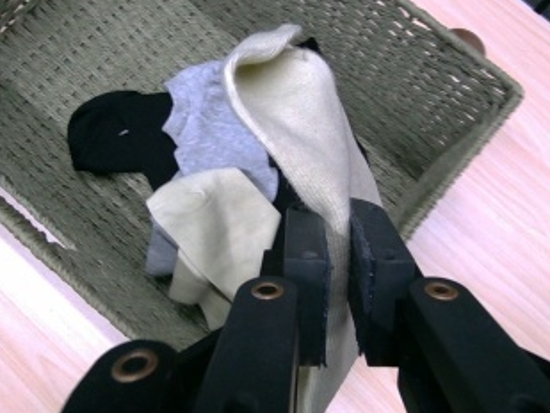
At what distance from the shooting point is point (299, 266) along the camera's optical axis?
78 millimetres

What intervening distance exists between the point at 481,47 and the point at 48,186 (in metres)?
0.419

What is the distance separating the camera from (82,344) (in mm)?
331

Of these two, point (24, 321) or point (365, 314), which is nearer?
point (365, 314)

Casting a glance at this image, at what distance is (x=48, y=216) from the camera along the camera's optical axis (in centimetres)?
28.1

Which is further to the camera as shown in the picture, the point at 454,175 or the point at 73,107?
the point at 73,107

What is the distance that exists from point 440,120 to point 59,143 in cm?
32.6

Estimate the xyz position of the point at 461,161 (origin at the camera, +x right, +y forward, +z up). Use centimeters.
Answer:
(10.9, 21.8, 2.6)

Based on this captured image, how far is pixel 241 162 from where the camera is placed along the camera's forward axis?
0.324 m

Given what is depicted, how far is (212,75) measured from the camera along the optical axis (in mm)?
334

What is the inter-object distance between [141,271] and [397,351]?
0.293 metres

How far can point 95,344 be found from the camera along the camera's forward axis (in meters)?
0.330

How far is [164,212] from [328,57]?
7.86 inches

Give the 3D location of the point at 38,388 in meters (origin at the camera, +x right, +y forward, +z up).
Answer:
(-0.193, 0.327, -0.149)

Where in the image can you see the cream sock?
(296,127)

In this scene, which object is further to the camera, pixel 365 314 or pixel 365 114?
pixel 365 114

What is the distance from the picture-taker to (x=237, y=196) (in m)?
0.308

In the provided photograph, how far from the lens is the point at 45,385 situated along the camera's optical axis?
1.073 feet
